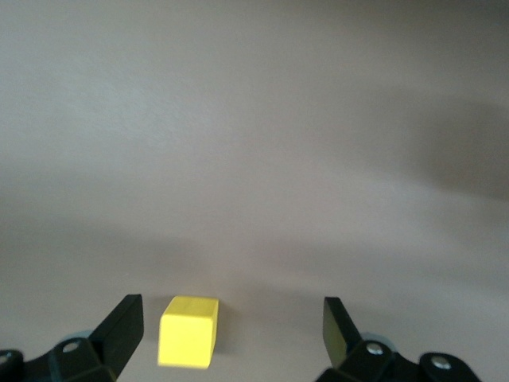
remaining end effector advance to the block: 12.0 centimetres
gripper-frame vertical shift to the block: 8.2 centimetres down
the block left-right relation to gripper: left
